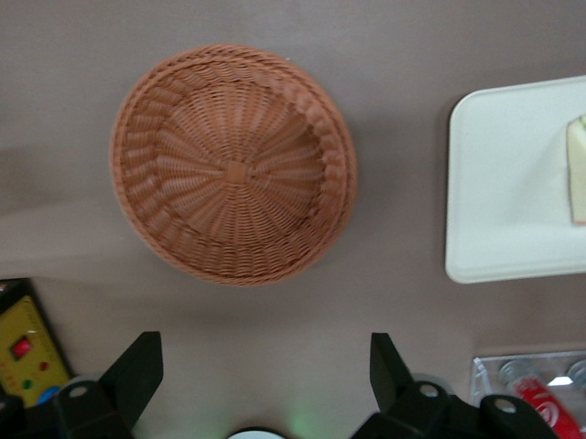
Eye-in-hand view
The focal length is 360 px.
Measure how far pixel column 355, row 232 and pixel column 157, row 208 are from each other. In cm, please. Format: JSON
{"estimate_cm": 27.2}
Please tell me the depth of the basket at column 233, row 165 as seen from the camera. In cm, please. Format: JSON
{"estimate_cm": 46.1}
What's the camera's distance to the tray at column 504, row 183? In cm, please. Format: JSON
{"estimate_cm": 46.2}
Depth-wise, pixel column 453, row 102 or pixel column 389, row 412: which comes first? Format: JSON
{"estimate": "pixel column 389, row 412"}
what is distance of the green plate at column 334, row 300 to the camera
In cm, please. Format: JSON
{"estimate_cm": null}
